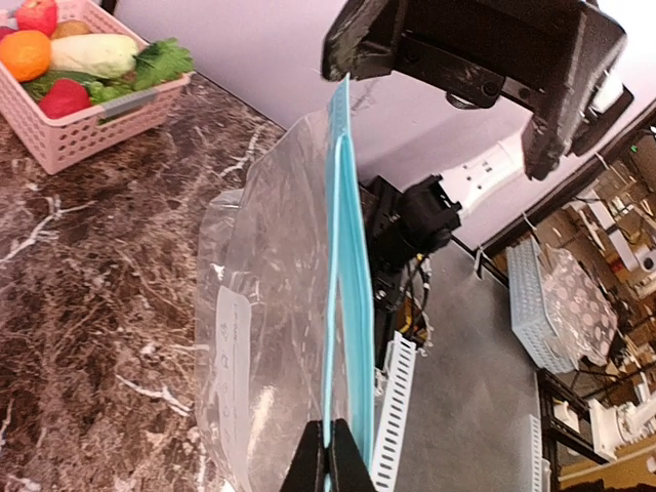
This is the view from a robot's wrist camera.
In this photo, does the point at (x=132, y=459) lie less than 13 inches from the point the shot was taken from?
Yes
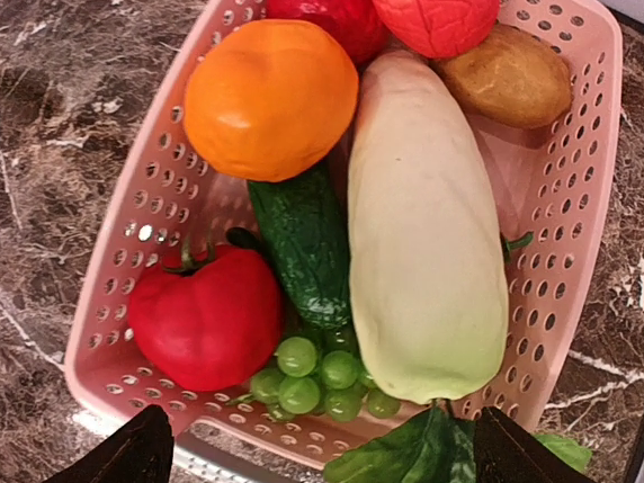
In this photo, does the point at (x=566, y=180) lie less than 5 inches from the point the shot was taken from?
No
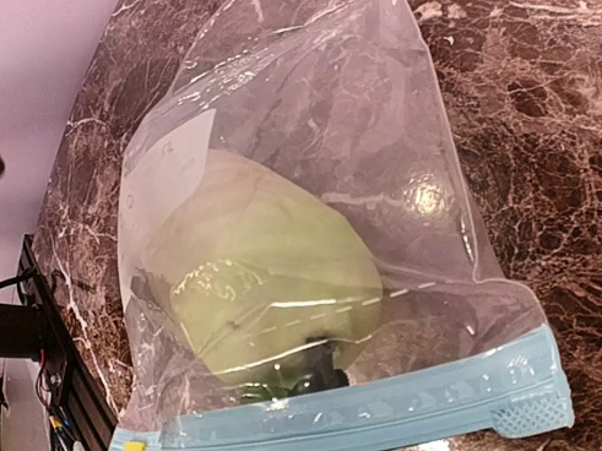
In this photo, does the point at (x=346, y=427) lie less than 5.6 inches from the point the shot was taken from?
Yes
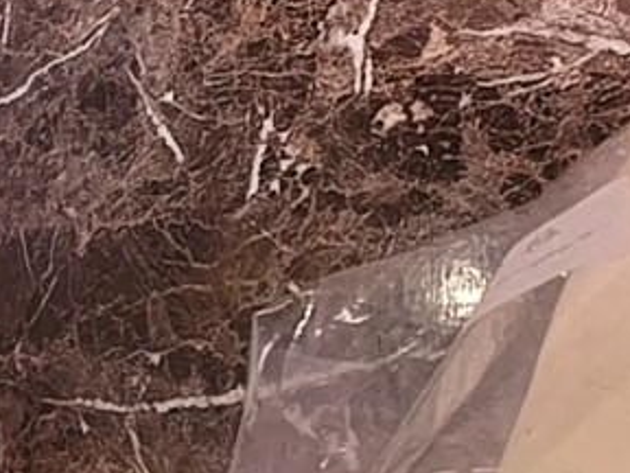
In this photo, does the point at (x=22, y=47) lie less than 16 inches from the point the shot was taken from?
No
